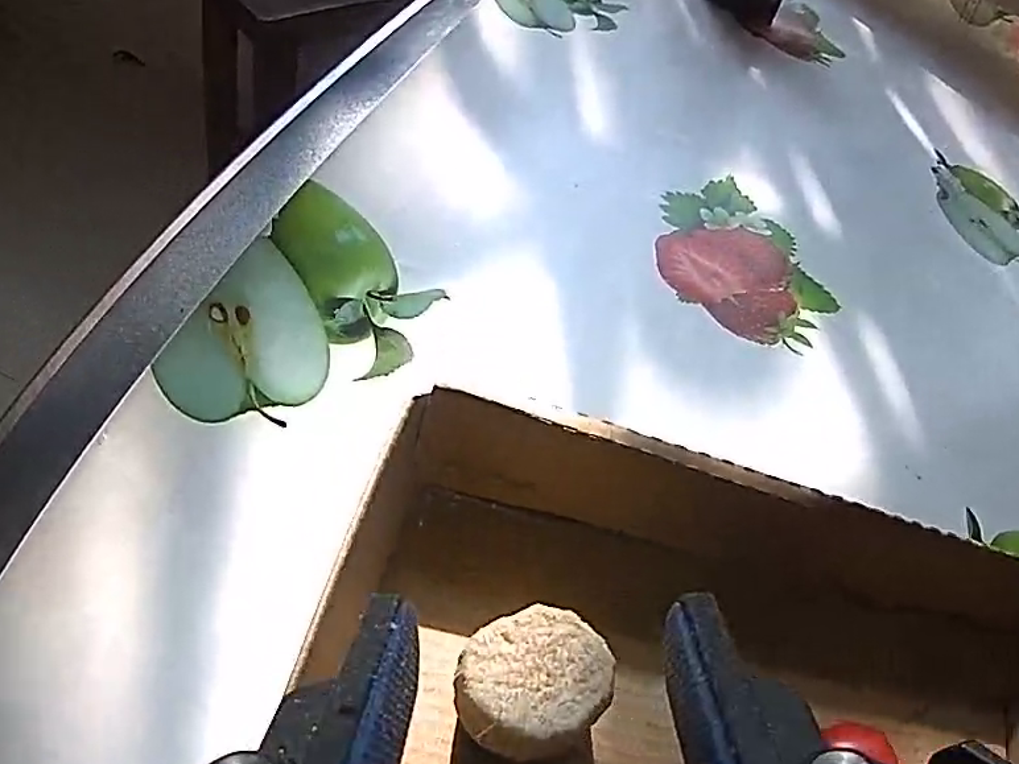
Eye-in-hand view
The width across the beige chunk works out to 0.030 m.
